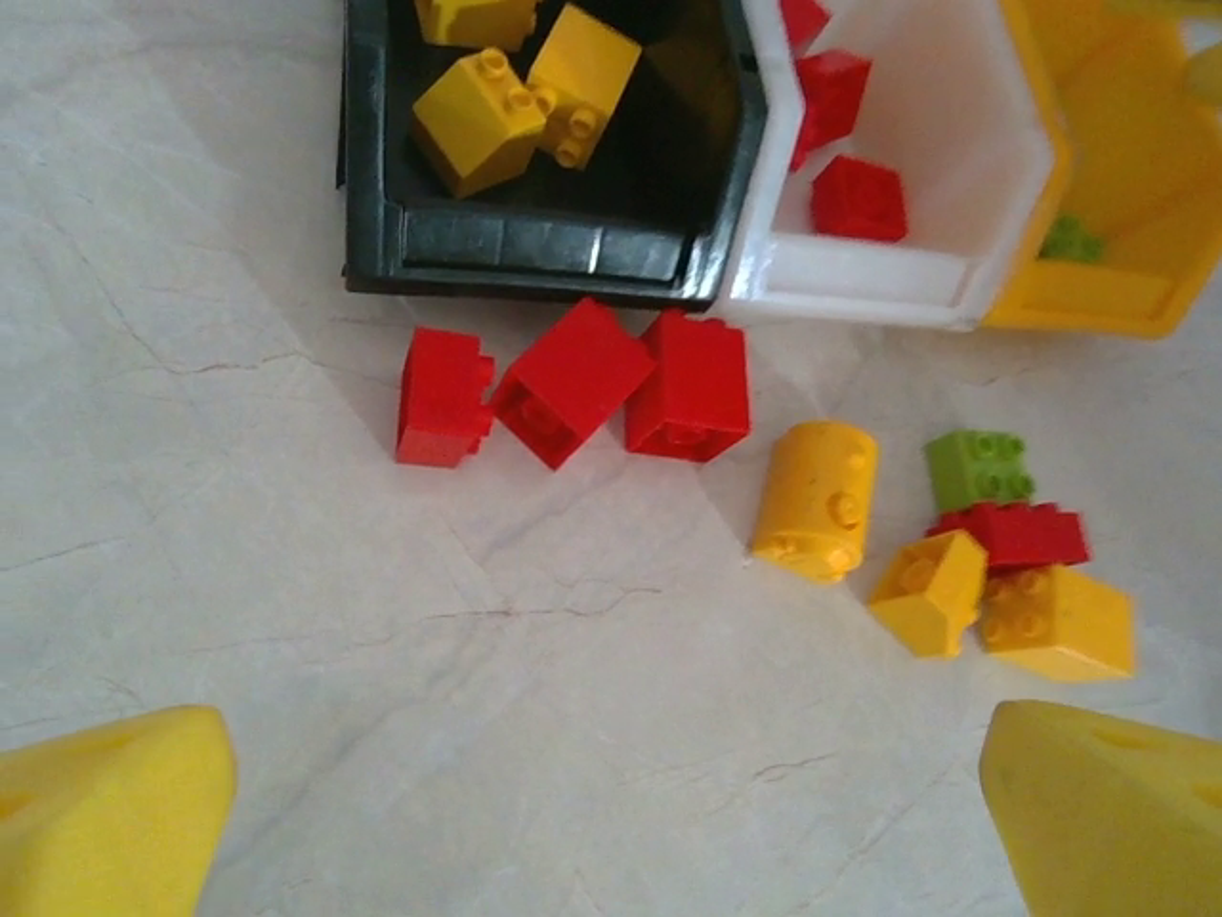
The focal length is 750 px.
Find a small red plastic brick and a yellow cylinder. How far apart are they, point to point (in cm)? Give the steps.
Small red plastic brick: at (566, 386), depth ≈ 22.4 cm
Yellow cylinder: at (812, 524), depth ≈ 24.6 cm
Difference in the image plane ≈ 9.1 cm
Depth difference = 24.6 - 22.4 = 2.2 cm
Straight-line distance = sqrt(difference in the image plane^2 + depth difference^2) = sqrt(9.1^2 + 2.2^2) = 9.4 cm
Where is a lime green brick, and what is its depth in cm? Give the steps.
Location: (978, 467)
Edges: (931, 474), (1022, 462)
Span in the image = sqrt((1022 - 931)^2 + (474 - 462)^2) = 92 px
Physical span ≈ 3.5 cm
Distance = focal length * physical span / span in the image = 750 * 3.5 / 92 = 28.5 cm
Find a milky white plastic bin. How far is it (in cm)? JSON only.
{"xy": [948, 119], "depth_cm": 30.0}
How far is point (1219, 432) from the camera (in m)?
0.384
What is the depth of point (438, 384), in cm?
21.0
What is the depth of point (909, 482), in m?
0.301
